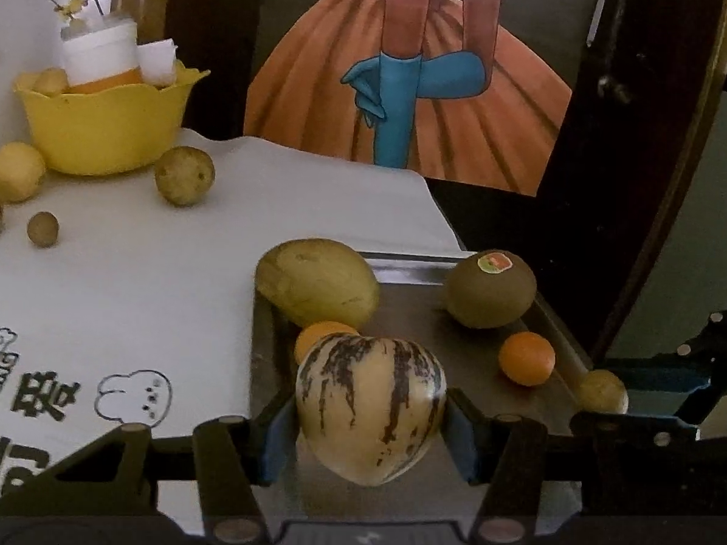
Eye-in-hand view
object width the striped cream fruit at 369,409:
4.8cm
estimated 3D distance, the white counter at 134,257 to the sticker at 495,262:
25.0cm
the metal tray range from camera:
29.4cm
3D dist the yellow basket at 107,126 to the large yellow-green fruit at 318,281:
27.2cm
